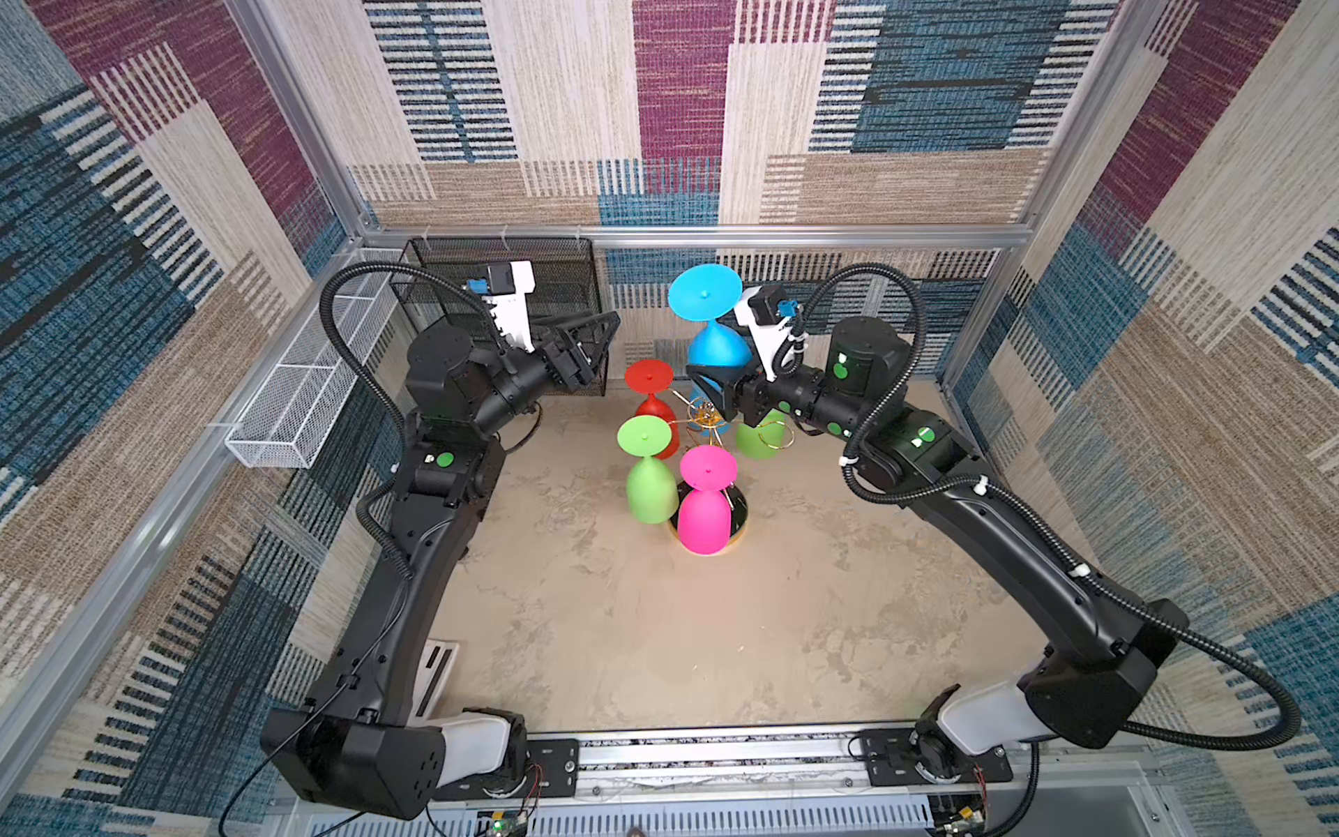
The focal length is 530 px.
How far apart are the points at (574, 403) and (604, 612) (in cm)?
47.4
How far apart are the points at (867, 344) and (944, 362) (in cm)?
89.4
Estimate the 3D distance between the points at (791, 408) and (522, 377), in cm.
30.3
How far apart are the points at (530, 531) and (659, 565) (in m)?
0.25
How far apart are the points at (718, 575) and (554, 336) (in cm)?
56.3
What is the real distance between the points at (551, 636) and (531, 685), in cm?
7.8
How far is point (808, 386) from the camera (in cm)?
54.1
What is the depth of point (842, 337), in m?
0.47
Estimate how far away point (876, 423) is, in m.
0.49
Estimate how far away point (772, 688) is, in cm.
81.7
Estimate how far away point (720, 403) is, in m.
0.60
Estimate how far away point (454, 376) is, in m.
0.47
